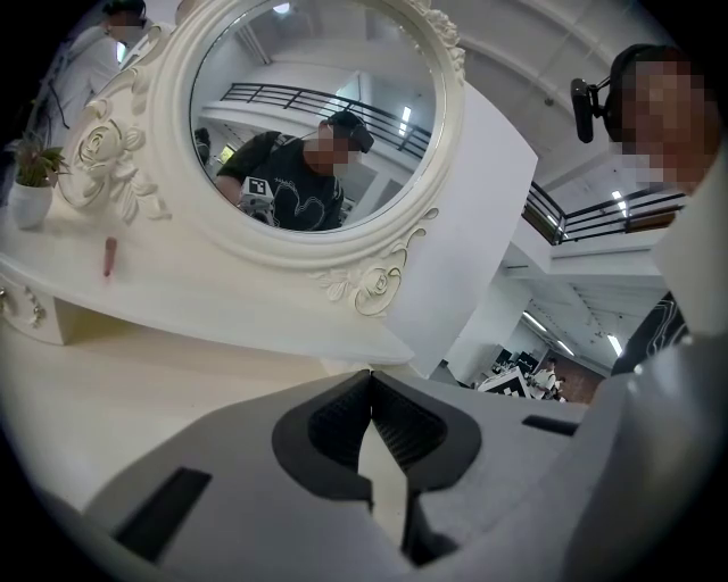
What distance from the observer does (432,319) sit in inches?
25.14

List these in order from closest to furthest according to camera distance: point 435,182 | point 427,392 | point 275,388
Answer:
point 427,392
point 275,388
point 435,182

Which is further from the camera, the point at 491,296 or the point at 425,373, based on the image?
the point at 491,296

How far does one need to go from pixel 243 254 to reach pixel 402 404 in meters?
0.242

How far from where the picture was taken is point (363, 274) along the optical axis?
1.126 ft

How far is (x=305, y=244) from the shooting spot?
0.790ft

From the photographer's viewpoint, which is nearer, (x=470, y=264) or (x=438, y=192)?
(x=438, y=192)

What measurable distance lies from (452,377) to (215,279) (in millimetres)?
3798

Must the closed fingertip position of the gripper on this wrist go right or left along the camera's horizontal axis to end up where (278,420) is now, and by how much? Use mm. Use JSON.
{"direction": "left", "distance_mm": 40}

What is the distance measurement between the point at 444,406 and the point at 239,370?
0.257 m

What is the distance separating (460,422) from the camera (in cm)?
4.6

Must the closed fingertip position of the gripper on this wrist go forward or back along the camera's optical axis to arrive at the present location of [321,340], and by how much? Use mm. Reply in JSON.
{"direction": "forward", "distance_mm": 132}

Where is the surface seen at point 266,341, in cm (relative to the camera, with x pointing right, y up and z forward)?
(-10.7, -5.7, 16.5)

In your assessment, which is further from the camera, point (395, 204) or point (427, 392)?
point (395, 204)

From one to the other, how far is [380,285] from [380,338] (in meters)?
0.117

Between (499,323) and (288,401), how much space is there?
13.654 ft

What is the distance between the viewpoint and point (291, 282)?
266 mm

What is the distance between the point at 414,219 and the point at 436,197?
8.6 centimetres

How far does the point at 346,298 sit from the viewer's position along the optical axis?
34.6cm

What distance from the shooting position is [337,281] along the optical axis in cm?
31.8

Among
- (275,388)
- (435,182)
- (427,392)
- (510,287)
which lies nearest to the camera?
(427,392)

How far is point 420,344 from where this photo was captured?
654 mm

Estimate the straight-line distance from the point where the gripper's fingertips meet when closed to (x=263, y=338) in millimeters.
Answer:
134

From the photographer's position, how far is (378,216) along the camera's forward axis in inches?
12.52

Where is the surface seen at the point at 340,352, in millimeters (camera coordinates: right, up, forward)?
(-36, -92, 235)

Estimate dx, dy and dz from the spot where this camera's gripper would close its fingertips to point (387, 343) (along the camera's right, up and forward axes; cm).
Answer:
(3.7, -6.5, 24.7)

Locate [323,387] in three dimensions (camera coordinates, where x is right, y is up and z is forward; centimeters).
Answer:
(-2.1, -4.9, 7.8)
